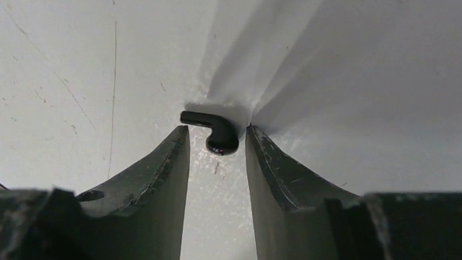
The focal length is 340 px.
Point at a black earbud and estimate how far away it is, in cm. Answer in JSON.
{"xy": [224, 138], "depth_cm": 15.3}
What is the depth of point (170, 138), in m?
0.121
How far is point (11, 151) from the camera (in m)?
0.292
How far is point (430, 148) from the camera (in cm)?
11.7
